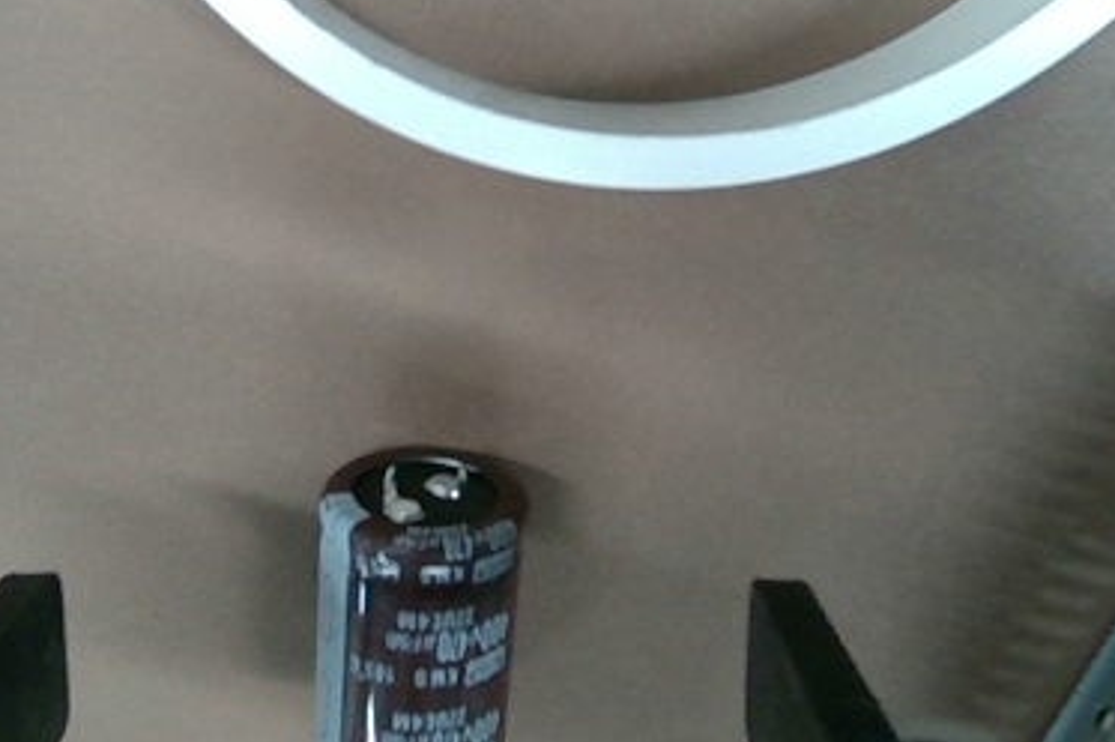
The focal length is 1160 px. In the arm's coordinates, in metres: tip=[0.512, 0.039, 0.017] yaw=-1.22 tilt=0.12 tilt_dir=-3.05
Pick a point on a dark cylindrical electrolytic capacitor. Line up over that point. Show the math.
Dark cylindrical electrolytic capacitor: at (419, 522)
Going straight down, the gripper lands at: (406, 642)
Gap right in the image ≈ 0.002 m
Gap up in the image ≈ 0.016 m
Image right, in the arm's axes = (cos(yaw), sin(yaw)) = (cos(-1.22), sin(-1.22)) = (0.344, -0.939)
Image up, in the arm's axes = (-sin(yaw), cos(yaw)) = (0.939, 0.344)
Move = gap right × image right + gap up × image up = 0.002 × (0.344, -0.939) + 0.016 × (0.939, 0.344) = (0.016, 0.004) m
New position = tip + move = (0.512, 0.039) + (0.016, 0.004) = (0.528, 0.043) m
Distance to move = √(0.016² + 0.004²) = 0.016 m
Lined up already (within 0.02 m)? 0.016 < 0.02, so yes
